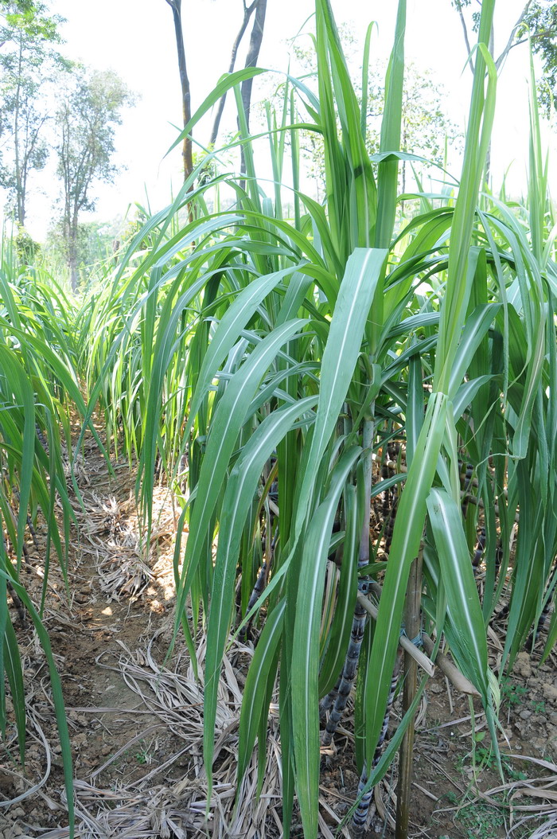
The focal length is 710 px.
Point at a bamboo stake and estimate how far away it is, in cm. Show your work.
Location: (420, 655)
Opposite edges: (358, 592), (478, 696)
Size in pixels = sqrt((478 - 358)^2 + (696 - 592)^2) = 159 px
Real size: about 28.5 cm
Depth = focal length * real size / size in pixels = 710 * 28.5 / 159 = 127.3 cm
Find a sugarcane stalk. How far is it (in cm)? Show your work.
Location: (358, 610)
Opposite edges: (328, 744), (371, 419)
Size in pixels = sqrt((371 - 328)^2 + (744 - 419)^2) = 328 px
Real size: about 73.4 cm
Depth = focal length * real size / size in pixels = 710 * 73.4 / 328 = 158.9 cm
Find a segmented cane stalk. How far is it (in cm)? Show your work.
Location: (346, 674)
Opposite edges: (326, 745), (364, 609)
Size in pixels = sqrt((364 - 326)^2 + (745 - 609)^2) = 141 px
Real size: about 31.7 cm
Depth = focal length * real size / size in pixels = 710 * 31.7 / 141 = 159.6 cm
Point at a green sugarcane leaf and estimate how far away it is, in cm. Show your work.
Location: (230, 550)
Opposite edges: (210, 782), (274, 413)
Size in pixels = sqrt((274 - 210)^2 + (782 - 413)^2) = 375 px
Real size: about 62.0 cm
Depth = focal length * real size / size in pixels = 710 * 62.0 / 375 = 117.4 cm
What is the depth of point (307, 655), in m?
1.083
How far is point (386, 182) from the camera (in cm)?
130.5
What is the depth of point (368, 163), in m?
1.270
